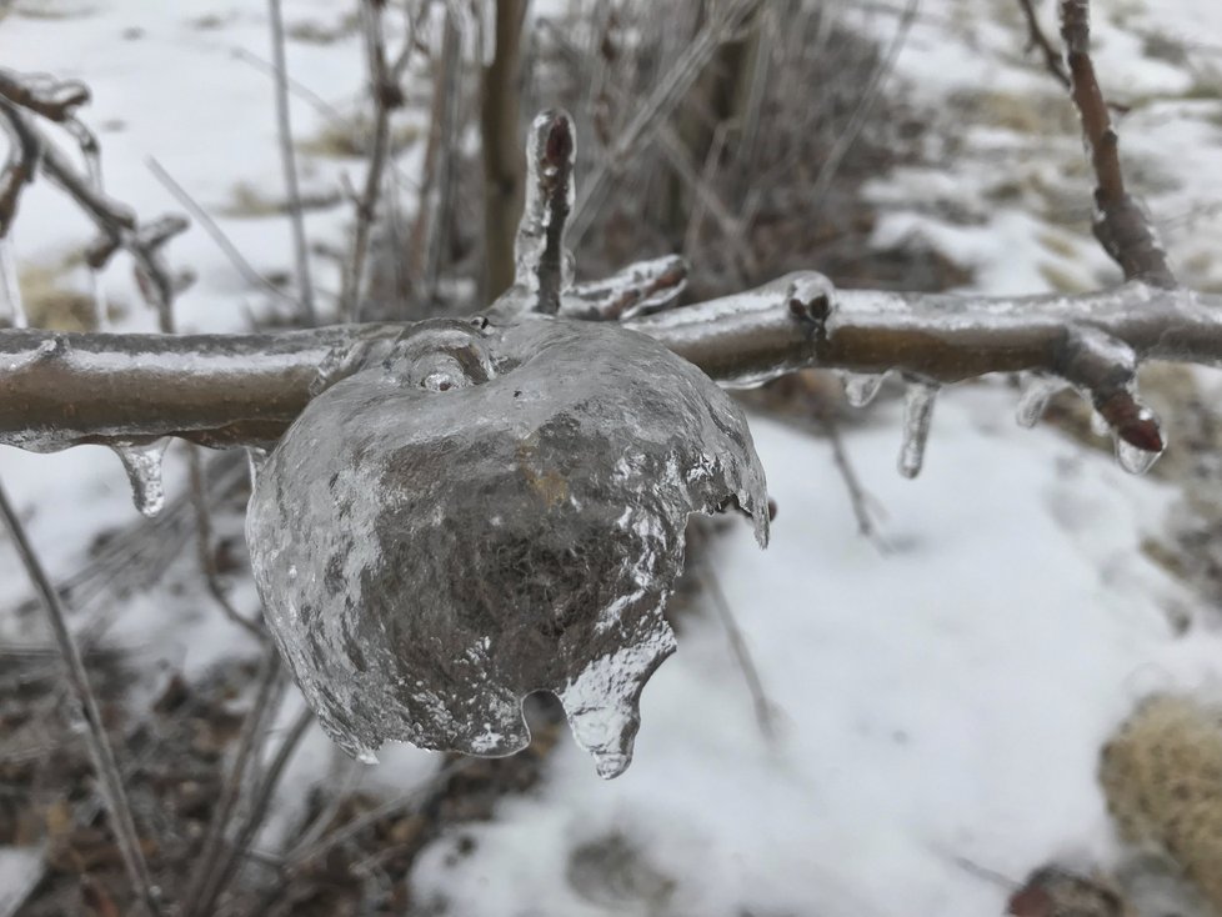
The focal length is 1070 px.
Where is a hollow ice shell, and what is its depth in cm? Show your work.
Position in the image: (494, 530)
Endpoints: (288, 657), (722, 395)
Span in the image = √((722 - 288)² + (657 - 395)²) = 507 px
Real span ≈ 7.0 cm
Distance = focal length · real span / span in the image = 1070 · 7.0 / 507 = 14.8 cm
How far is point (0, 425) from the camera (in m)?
0.18
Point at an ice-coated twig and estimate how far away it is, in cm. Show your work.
Position in the image: (546, 211)
Endpoints: (539, 311), (554, 109)
Span in the image = √((554 - 539)² + (311 - 109)²) = 203 px
Real span ≈ 3.7 cm
Distance = focal length · real span / span in the image = 1070 · 3.7 / 203 = 19.5 cm
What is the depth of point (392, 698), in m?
0.14
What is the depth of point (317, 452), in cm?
15.3
